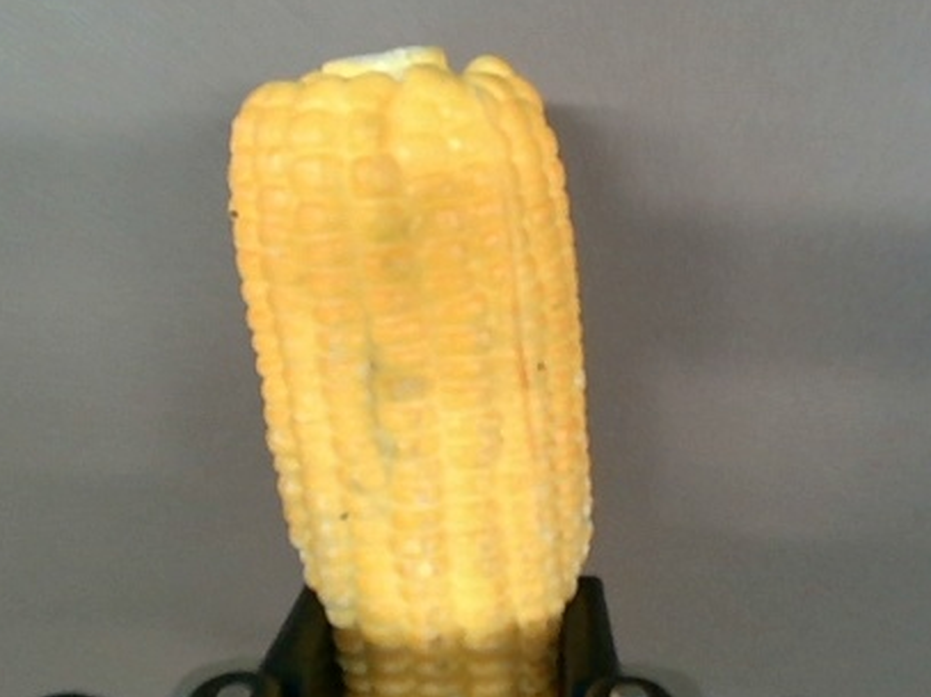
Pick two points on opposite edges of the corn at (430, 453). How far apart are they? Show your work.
Physical span ≈ 4.8 cm
Opposite edges: (278, 476), (584, 430)
Span in the image = √((584 − 278)² + (476 − 430)²) = 309 px
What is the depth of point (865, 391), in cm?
18.3
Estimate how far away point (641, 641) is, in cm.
19.7
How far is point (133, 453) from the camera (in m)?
0.19
